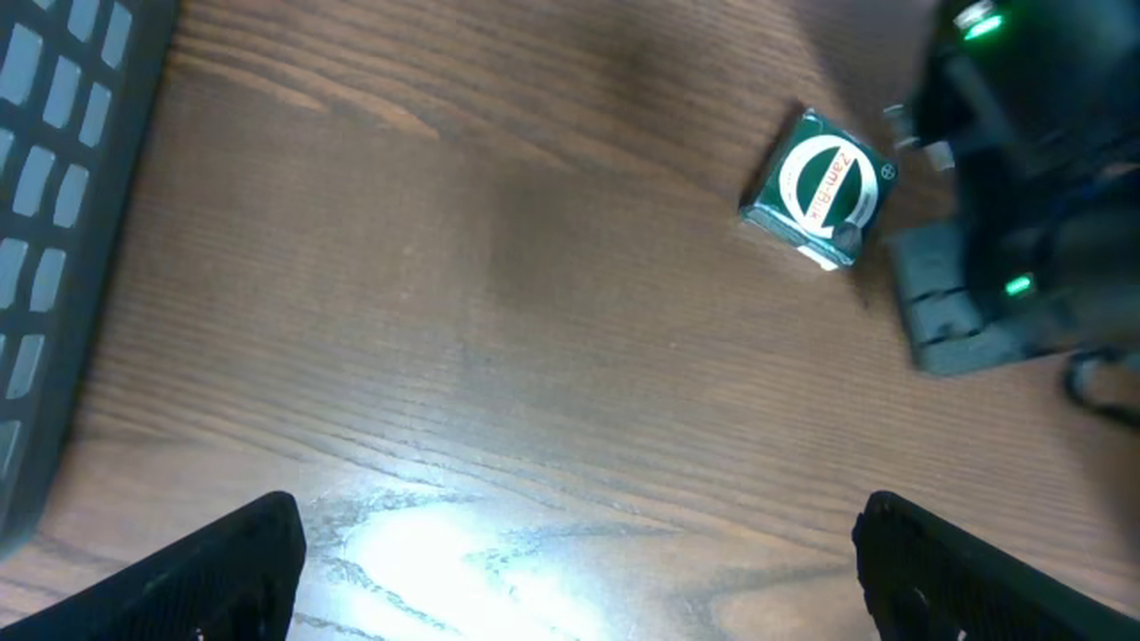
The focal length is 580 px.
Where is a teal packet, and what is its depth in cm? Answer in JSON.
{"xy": [816, 198], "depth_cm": 30.8}
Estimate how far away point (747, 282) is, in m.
0.326
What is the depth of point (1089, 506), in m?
0.340
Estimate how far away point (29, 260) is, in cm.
22.4
